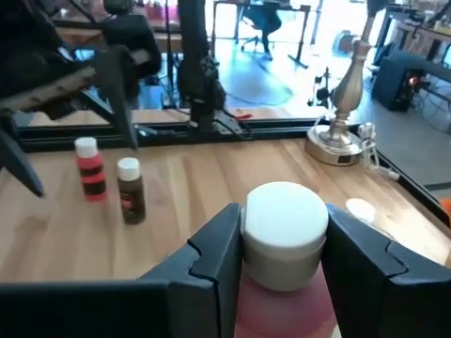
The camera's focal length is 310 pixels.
- est. length of the white cap: 3.3 centimeters.
- the white cap - width: 2.3 centimeters.
- the white cap depth (from camera): 8.7 centimeters.
